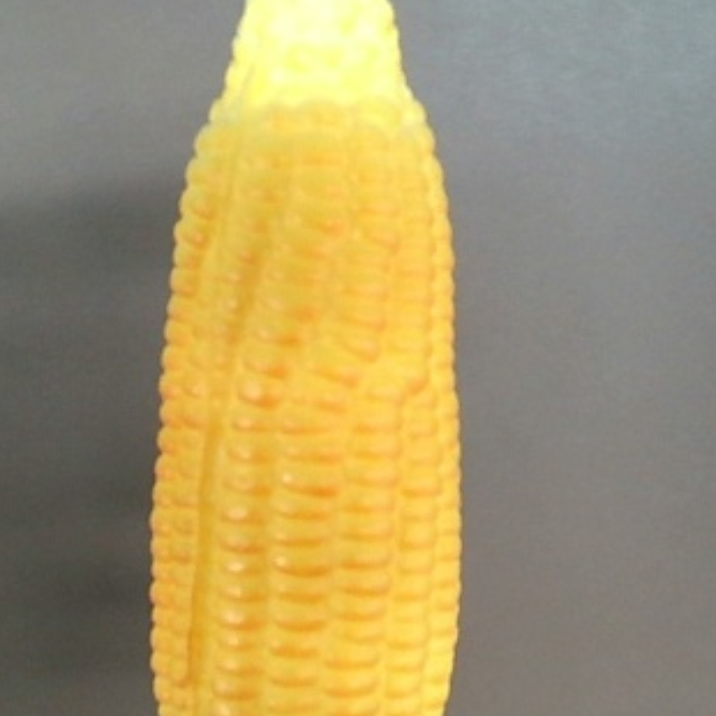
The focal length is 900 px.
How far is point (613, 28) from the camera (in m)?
0.294
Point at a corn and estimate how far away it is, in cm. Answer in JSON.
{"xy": [308, 442], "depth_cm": 12.2}
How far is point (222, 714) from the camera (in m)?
0.126
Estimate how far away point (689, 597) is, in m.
0.365
